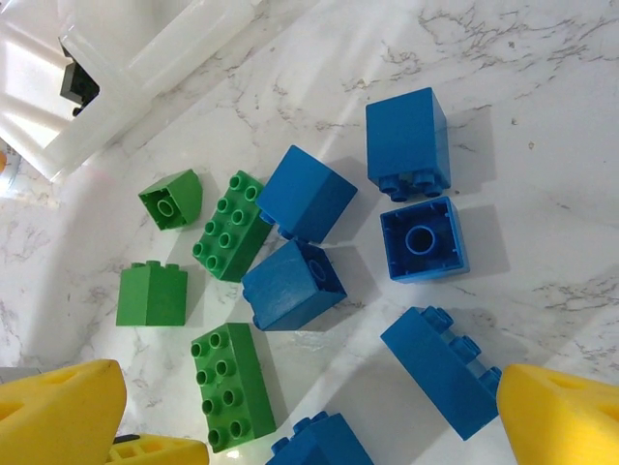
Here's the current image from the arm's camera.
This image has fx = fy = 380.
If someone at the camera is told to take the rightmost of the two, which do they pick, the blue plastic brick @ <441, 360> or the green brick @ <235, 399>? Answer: the blue plastic brick
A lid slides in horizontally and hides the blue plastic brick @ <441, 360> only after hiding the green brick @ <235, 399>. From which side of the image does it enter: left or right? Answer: left
